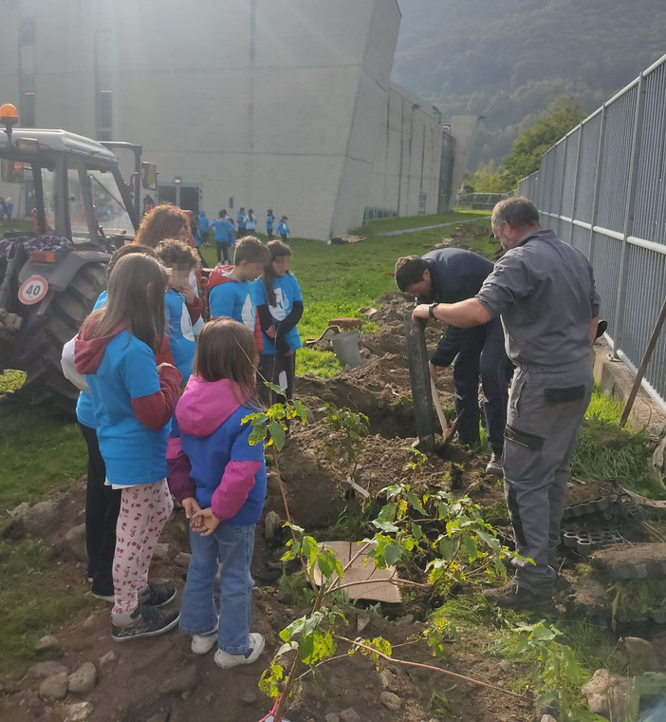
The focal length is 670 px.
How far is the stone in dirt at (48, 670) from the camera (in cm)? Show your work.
Edges: (29, 675), (65, 666)
Actual span ≈ 15.1 cm
Apparent span = √((65 − 29)² + (675 − 666)²) = 37 px
Depth = focal length × actual span ÷ apparent span = 670 × 15.1 ÷ 37 = 273.4 cm
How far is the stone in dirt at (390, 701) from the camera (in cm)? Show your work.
Edges: (379, 695), (401, 706)
Actual span ≈ 9.3 cm
Apparent span = √((401 − 379)² + (706 − 695)²) = 25 px
Depth = focal length × actual span ÷ apparent span = 670 × 9.3 ÷ 25 = 249.2 cm
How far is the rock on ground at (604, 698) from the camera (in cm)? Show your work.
Edges: (609, 671), (609, 721)
Actual span ≈ 18.5 cm
Apparent span = 721 − 671 = 50 px
Depth = focal length × actual span ÷ apparent span = 670 × 18.5 ÷ 50 = 247.9 cm
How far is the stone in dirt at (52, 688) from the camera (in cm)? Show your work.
Edges: (39, 686), (68, 686)
Actual span ≈ 11.3 cm
Apparent span = 68 − 39 = 29 px
Depth = focal length × actual span ÷ apparent span = 670 × 11.3 ÷ 29 = 261.1 cm
